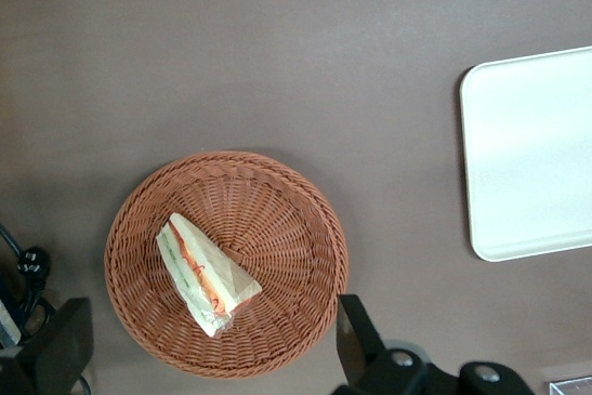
Does the round reddish-brown basket at (287,210) measure wider than 7.1 inches across?
A: No
B: Yes
Answer: B: Yes
Given the sandwich at (202,272) and the cream tray at (547,157), return the one farther from the camera.
A: the sandwich
B: the cream tray
Answer: B: the cream tray
At what distance from the camera does the round reddish-brown basket at (287,210) appear?
A: 45.5 inches
B: 97.8 inches
C: 9.8 inches
D: 21.2 inches
Answer: D: 21.2 inches
